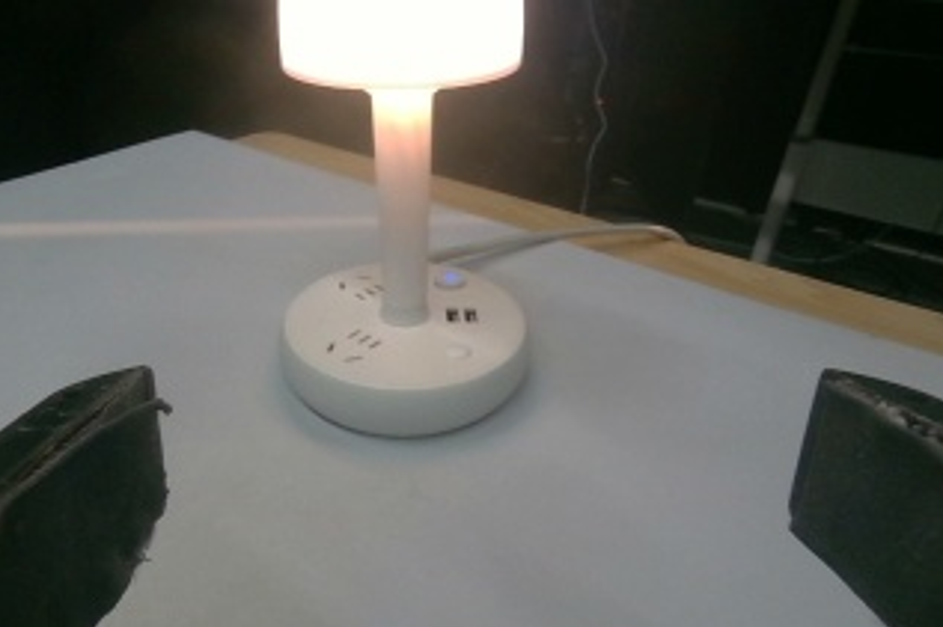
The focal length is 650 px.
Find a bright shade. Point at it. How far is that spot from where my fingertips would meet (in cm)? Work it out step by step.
Where the fingertips would meet: at (460, 393), depth: about 11.2 cm
Bright shade: at (355, 43), depth: about 21.2 cm
Ahead = object depth - fingertip depth = 21.2 - 11.2 = 10.0 cm
Right of the fingertips: about -2.7 cm
Down from the fingertips: about -10.9 cm
Straight-line distance = sqrt(ahead^2 + right^2 + down^2) = sqrt(10.0^2 + (-2.7)^2 + (-10.9)^2) = 15.0 cm
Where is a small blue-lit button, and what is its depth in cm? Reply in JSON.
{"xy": [450, 277], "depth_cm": 33.3}
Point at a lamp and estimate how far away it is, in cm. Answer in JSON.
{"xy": [403, 328], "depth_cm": 29.7}
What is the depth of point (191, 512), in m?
0.245
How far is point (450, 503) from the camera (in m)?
0.250
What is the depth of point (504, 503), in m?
0.250
